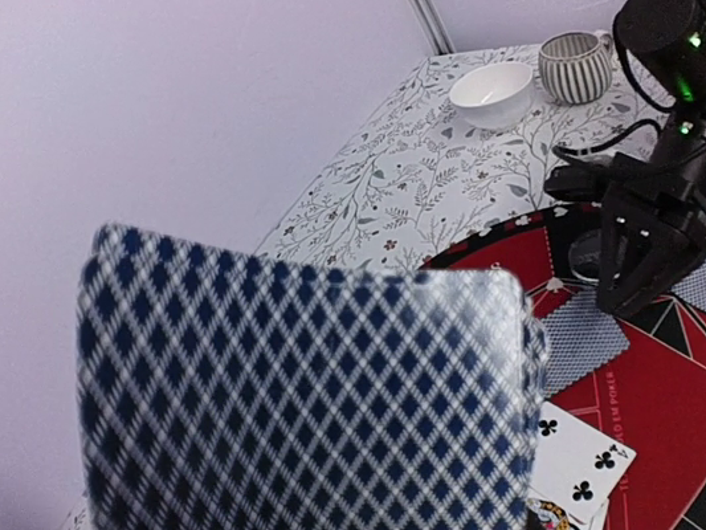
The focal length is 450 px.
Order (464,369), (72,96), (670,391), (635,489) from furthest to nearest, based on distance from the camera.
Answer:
(72,96)
(670,391)
(635,489)
(464,369)

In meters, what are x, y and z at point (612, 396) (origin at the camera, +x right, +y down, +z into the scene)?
(0.191, 0.099, 0.287)

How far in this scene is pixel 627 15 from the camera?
212 mm

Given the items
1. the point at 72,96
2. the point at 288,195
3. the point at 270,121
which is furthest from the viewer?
the point at 288,195

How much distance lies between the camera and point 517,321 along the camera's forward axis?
0.060m

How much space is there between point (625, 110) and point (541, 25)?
35.4cm

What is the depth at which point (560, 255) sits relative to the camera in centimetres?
39.5

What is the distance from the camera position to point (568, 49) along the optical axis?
20.73 inches

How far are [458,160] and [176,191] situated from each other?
0.378 meters

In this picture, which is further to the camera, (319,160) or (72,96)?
(319,160)

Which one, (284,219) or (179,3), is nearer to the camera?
(179,3)

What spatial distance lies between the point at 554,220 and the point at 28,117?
60.0cm

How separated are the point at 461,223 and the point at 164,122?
0.400m

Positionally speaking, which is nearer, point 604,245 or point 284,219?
point 604,245

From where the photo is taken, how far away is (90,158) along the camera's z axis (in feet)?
1.583

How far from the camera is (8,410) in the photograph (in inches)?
17.17

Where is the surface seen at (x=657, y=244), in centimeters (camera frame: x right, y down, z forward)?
(19.0, -1.2, 23.7)

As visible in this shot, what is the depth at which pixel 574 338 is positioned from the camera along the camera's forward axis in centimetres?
33.3

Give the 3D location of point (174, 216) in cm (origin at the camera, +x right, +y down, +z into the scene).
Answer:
(-24.2, -6.4, 57.6)

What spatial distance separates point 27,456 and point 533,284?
643 millimetres

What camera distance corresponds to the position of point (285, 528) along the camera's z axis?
5.2cm

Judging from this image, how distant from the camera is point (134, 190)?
0.530m

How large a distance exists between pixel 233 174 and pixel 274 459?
2.026ft
